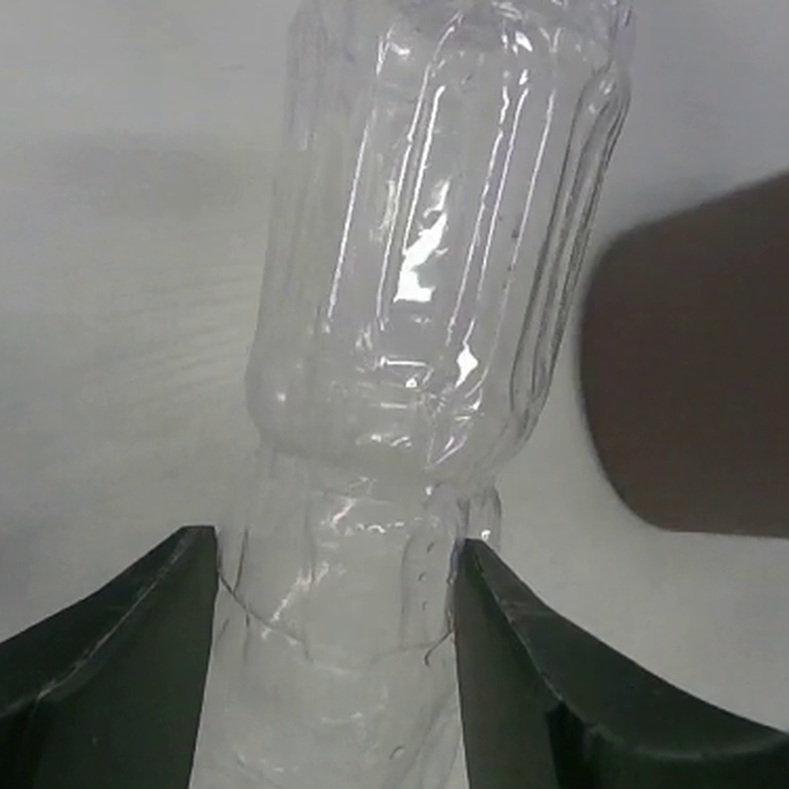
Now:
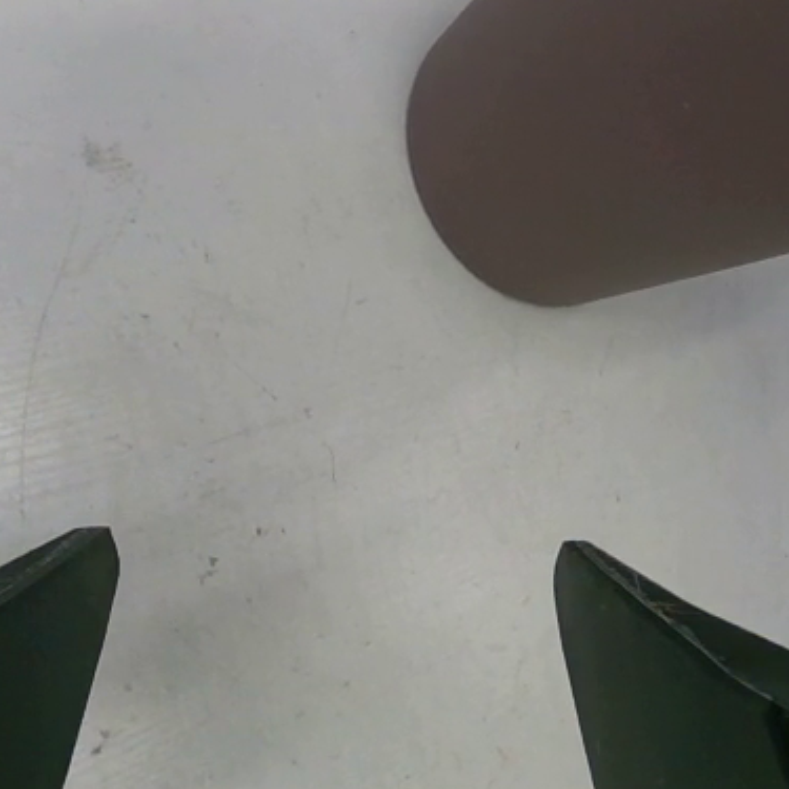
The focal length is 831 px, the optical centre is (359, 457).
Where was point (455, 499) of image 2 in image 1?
hidden
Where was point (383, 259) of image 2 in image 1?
[581, 517]
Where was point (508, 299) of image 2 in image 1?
[664, 536]
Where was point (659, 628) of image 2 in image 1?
on the gripper
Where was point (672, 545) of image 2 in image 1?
hidden
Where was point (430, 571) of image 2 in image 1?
out of view
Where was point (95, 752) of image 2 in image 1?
out of view
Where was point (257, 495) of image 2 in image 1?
out of view
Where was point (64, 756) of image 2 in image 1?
on the gripper
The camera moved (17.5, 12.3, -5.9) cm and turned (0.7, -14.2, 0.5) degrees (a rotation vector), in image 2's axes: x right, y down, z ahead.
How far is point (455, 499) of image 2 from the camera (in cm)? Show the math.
Same point in image 1: hidden, so can't triangulate
Depth by eye ≈ 40.2 cm
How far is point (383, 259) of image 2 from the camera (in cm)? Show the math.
Same point in image 1: (581, 517)
Lens distortion: small
Corrected for the turn = (581, 517) rotated by (-0.7, 14.2, -0.5) degrees = (824, 531)
Shift in x = 824 - 383 = 441 px
Pixels from centre = 824 - 359 = 465 px
Depth = (focal length * move right - pixels from centre * move ahead) / shift = (831 * 17.5 - 465 * (-5.9)) / 441 = (14542.5 - (-2743.5)) / 441 = 17286 / 441 = 39.2 cm
